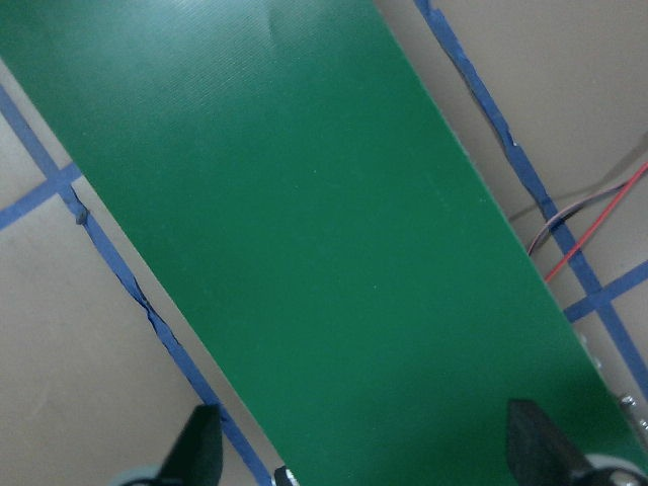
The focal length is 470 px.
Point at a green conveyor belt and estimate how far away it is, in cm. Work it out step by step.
Pixel: (264, 144)
Edge pixels: (189, 321), (453, 136)
Size in pixels = sqrt((453 - 189)**2 + (321 - 136)**2) = 322 px
True size ~ 14.4 cm
Depth = focal length * true size / size in pixels = 470 * 14.4 / 322 = 21.0 cm
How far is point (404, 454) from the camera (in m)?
0.224
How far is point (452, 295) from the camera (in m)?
0.212
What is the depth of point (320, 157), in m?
0.207
